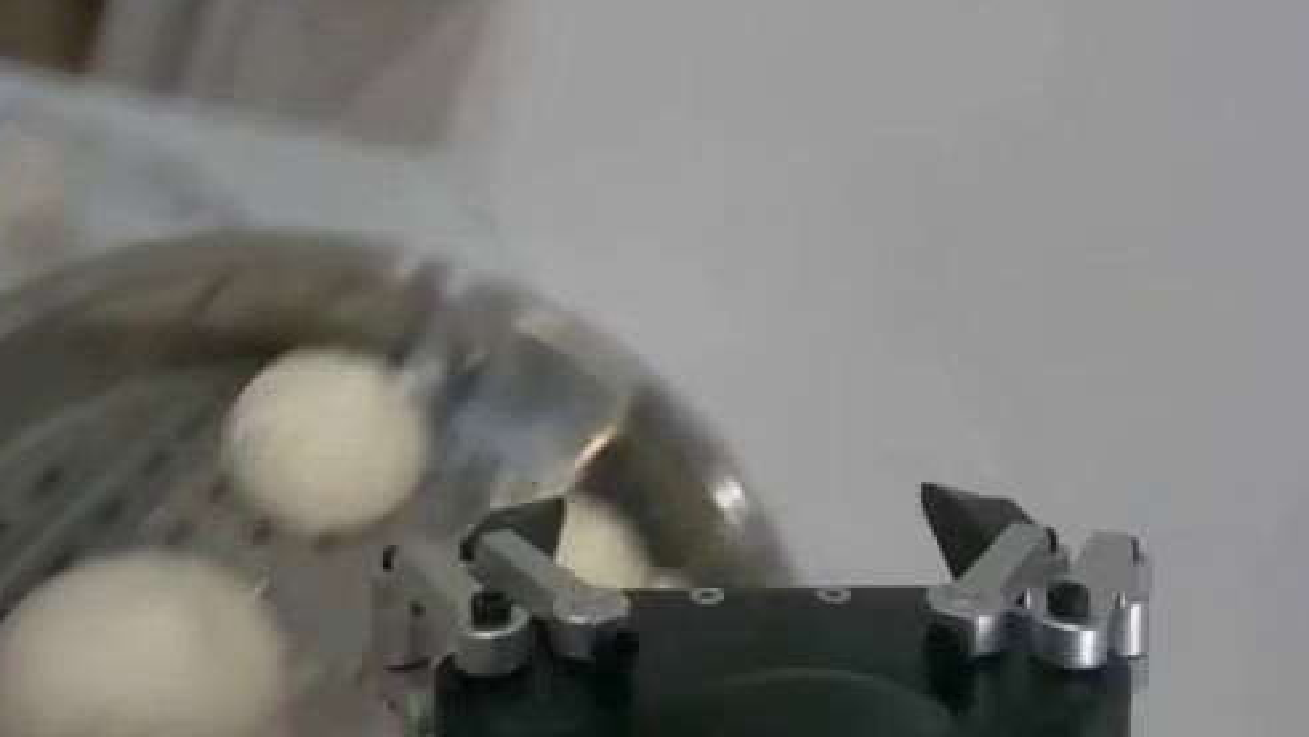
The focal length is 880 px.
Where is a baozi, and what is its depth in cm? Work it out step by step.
Position in the image: (325, 440)
Endpoints: (258, 510), (395, 373)
Apparent size = √((395 − 258)² + (510 − 373)²) = 194 px
Real size ≈ 7.4 cm
Distance = focal length × real size / apparent size = 880 × 7.4 / 194 = 33.6 cm
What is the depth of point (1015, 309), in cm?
48.5
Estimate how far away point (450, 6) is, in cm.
91.9
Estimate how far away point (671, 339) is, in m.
0.670
